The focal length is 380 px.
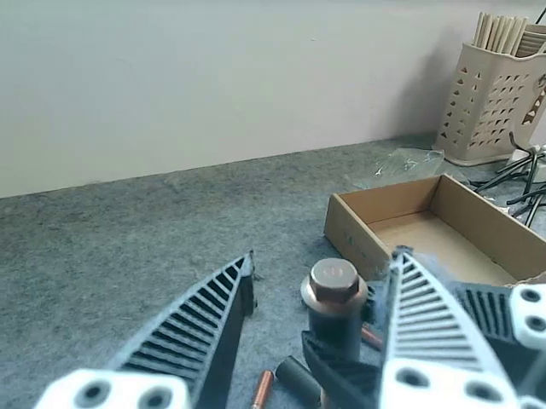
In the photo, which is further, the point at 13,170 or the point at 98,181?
the point at 98,181

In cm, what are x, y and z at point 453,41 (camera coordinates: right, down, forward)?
(27.1, -24.5, 57.9)

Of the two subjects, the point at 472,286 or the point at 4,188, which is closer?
the point at 472,286

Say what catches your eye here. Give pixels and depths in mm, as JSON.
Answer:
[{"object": "sleeve", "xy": [333, 328], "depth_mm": 122}]

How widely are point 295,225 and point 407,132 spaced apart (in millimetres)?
332

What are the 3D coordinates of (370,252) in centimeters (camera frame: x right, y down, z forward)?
(8.3, 4.1, 32.8)

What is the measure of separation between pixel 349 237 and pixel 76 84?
12.57 inches

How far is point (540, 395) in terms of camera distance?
109 mm

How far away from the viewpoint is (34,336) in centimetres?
28.6

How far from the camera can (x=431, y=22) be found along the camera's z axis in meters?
0.544

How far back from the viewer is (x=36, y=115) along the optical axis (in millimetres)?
401

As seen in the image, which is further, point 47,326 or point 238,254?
point 238,254

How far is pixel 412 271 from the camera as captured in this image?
4.02 inches

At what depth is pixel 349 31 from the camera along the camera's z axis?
0.499 m

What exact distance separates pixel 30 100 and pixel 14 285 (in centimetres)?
18.8

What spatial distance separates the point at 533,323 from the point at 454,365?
0.194 feet

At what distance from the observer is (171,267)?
1.167 feet

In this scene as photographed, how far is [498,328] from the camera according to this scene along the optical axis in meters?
0.117
